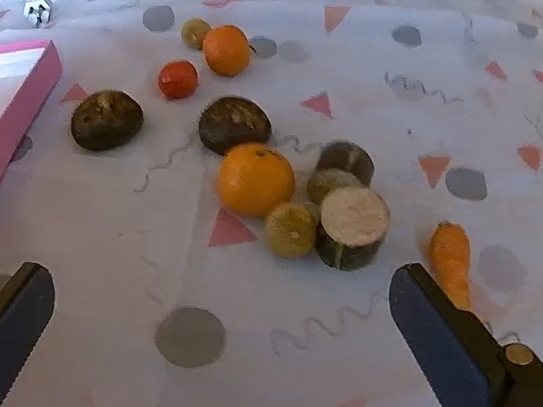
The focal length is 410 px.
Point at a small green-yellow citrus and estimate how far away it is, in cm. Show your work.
Pixel: (290, 229)
Endpoints: (286, 258), (293, 203)
Size in the image = sqrt((293 - 286)^2 + (258 - 203)^2) = 55 px
Actual size: about 2.7 cm
Distance from the camera = focal length * actual size / size in the image = 410 * 2.7 / 55 = 20.1 cm
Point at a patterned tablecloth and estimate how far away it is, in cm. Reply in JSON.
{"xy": [530, 92], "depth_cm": 28.4}
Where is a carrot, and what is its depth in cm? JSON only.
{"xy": [451, 260], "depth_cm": 17.0}
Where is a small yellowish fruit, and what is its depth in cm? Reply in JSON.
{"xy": [195, 32], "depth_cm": 34.1}
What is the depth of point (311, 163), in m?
0.245
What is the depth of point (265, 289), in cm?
18.3
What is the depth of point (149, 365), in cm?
15.5
